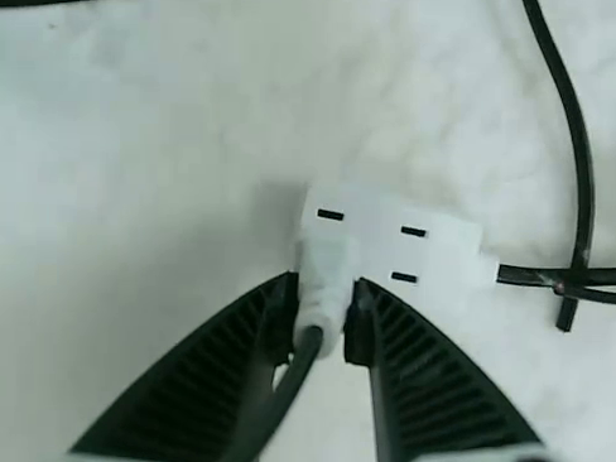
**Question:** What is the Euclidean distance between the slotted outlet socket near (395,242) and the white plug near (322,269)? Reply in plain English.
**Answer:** Best guess: 2.7cm.

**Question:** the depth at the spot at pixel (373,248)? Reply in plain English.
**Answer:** Approximately 15.3cm.

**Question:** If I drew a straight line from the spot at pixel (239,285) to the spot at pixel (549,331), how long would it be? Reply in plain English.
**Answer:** About 9.0cm.

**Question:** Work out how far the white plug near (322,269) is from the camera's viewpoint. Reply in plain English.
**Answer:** Maybe 13.7cm.

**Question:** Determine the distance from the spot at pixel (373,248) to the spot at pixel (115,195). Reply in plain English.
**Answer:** approx 7.6cm

